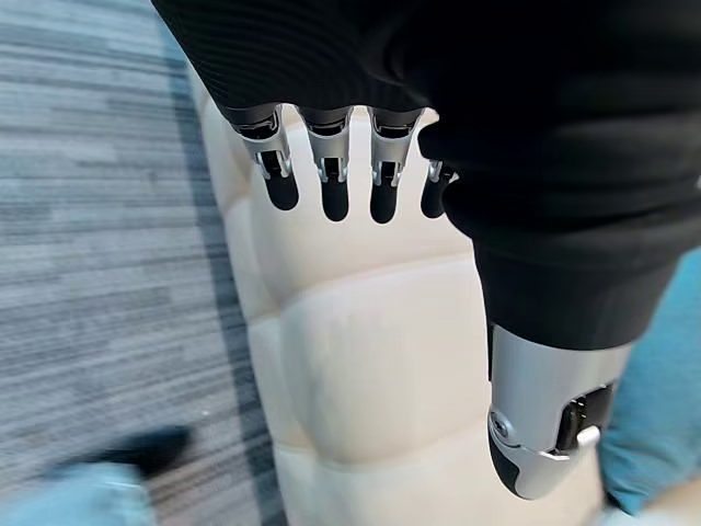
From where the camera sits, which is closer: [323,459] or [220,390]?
[323,459]

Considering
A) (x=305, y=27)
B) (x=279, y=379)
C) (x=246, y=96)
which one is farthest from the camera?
(x=279, y=379)

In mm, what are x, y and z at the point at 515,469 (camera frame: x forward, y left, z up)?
(80, -37, -43)

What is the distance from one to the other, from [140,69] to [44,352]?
1.905 feet

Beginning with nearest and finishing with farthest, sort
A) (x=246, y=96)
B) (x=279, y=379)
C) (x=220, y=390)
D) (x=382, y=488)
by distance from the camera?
(x=246, y=96), (x=382, y=488), (x=279, y=379), (x=220, y=390)

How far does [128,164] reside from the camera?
2.141 ft

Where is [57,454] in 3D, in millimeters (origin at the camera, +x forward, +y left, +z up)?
(497, 437, -248)

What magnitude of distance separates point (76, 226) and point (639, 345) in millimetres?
865

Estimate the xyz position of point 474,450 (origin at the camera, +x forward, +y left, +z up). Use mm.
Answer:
(357, -121, -173)

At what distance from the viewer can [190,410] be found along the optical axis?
1.959ft

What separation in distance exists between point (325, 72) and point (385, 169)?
91mm

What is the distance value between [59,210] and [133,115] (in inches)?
9.42

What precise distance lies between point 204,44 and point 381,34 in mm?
39

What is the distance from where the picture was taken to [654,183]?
48 mm

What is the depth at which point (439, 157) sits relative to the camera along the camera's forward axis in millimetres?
64

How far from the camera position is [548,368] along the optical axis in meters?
0.064

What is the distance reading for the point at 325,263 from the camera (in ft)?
1.173

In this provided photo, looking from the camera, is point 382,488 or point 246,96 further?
point 382,488

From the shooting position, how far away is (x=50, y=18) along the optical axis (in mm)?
649

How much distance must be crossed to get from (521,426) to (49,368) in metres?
0.681

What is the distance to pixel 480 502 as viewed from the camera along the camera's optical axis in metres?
0.346

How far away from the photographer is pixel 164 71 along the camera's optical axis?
0.733 m

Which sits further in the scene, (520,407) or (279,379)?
(279,379)
